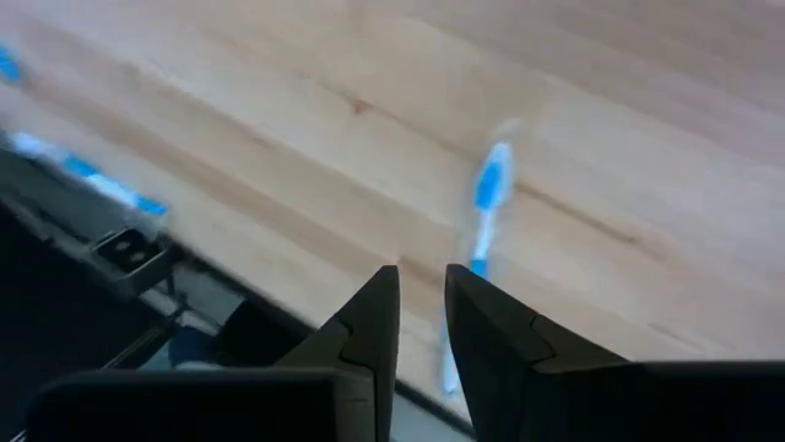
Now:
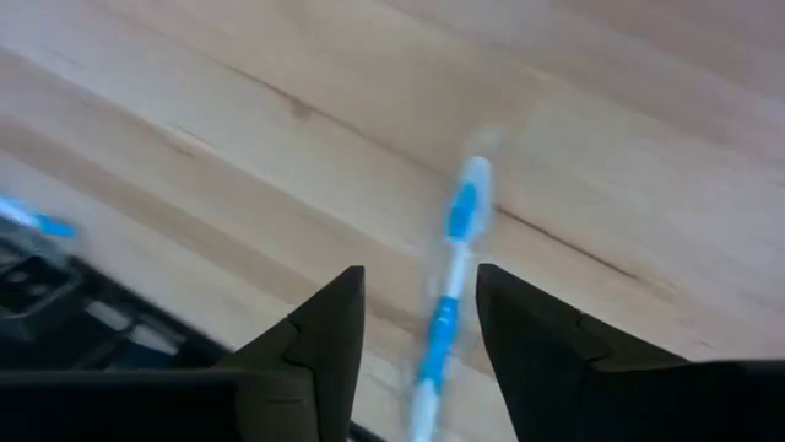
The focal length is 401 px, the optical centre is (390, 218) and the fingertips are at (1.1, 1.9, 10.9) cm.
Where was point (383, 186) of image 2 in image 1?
[423, 167]
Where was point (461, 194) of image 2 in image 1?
[487, 173]
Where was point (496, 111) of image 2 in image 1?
[516, 107]
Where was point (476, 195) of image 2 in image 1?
[499, 173]
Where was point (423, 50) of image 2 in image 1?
[456, 60]
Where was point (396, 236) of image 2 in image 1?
[433, 208]
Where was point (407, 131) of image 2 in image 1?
[444, 123]
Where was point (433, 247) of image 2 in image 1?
[463, 216]
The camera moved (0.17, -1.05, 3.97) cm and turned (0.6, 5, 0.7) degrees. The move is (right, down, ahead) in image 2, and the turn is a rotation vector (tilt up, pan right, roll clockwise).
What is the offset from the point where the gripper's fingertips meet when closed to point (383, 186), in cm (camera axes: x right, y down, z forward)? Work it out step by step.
Same point in image 1: (423, 167)
Lens distortion: small
With the camera's turn undone = (423, 167) rotated by (-0.6, -5, -0.7) degrees = (387, 171)
Shift in y = 171 - 186 = -15 px
Pixels from centre = 171 - 218 = -47 px
Depth = (focal length * move down - pixels from centre * move ahead) / shift = (401 * (-1.05) - (-47) * 3.97) / (-15) = (-421.05 - (-186.59)) / (-15) = -234.46 / (-15) = 15.6 cm
Right of the camera = (x - centre x) * depth / focal length = (383 - 390) * 15.6 / 401 = -0.3 cm
Down from the camera = (y - centre y) * depth / focal length = (186 - 218) * 15.6 / 401 = -1.2 cm
Offset = (right, down, depth) - fingertips = (-0.3, -1.2, 15.6) - (1.1, 1.9, 10.9) = (-1.4, -3.1, 4.7) cm
Between the fingers? no
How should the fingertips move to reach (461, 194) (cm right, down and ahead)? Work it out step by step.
Same point in image 1: (487, 173)
Lens distortion: small
With the camera's turn undone = (487, 173) rotated by (-0.6, -5, -0.7) degrees = (450, 177)
Shift in y = 177 - 194 = -17 px
Pixels from centre = 177 - 218 = -41 px
Depth = (focal length * move down - pixels from centre * move ahead) / shift = (401 * (-1.05) - (-41) * 3.97) / (-17) = (-421.05 - (-162.77)) / (-17) = -258.28 / (-17) = 15.2 cm
Right of the camera = (x - centre x) * depth / focal length = (461 - 390) * 15.2 / 401 = 2.7 cm
Down from the camera = (y - centre y) * depth / focal length = (194 - 218) * 15.2 / 401 = -0.9 cm
Offset = (right, down, depth) - fingertips = (2.7, -0.9, 15.2) - (1.1, 1.9, 10.9) = (1.6, -2.8, 4.3) cm
Between the fingers? no
